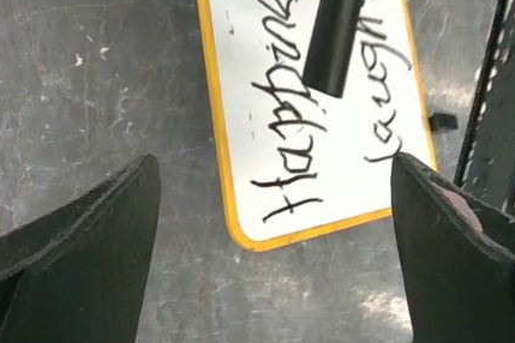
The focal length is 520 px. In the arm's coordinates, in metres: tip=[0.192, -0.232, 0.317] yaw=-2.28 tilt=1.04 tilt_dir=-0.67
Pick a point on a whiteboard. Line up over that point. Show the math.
Whiteboard: pixel (309, 144)
Spot straight below the gripper: (296, 174)
Gap right in the image: about 0.009 m
Gap up in the image: about 0.019 m
Image right, in the arm's axes = (cos(yaw), sin(yaw)) = (cos(-2.28), sin(-2.28)) = (-0.651, -0.759)
Image up, in the arm's axes = (-sin(yaw), cos(yaw)) = (0.759, -0.651)
Move = gap right * image right + gap up * image up = 0.009 * (-0.651, -0.759) + 0.019 * (0.759, -0.651) = (0.009, -0.019) m
Target = tip + move = (0.192, -0.232) + (0.009, -0.019) = (0.201, -0.251) m
Length of the move = sqrt(0.009^2 + (-0.019)^2) = 0.021 m
Lined up before moving (within 0.02 m)? 0.021 >= 0.02, so no
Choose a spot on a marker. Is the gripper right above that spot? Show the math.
Marker: pixel (334, 34)
Spot straight below the gripper: (296, 174)
Gap right in the image: about 0.018 m
Gap up in the image: about 0.034 m
Image right, in the arm's axes = (cos(yaw), sin(yaw)) = (cos(-2.28), sin(-2.28)) = (-0.651, -0.759)
Image up, in the arm's axes = (-sin(yaw), cos(yaw)) = (0.759, -0.651)
Move = gap right * image right + gap up * image up = 0.018 * (-0.651, -0.759) + 0.034 * (0.759, -0.651) = (0.014, -0.036) m
Target = tip + move = (0.192, -0.232) + (0.014, -0.036) = (0.206, -0.268) m
Length of the move = sqrt(0.014^2 + (-0.036)^2) = 0.039 m
Lined up (within 0.02 m)? 0.039 >= 0.02, so no
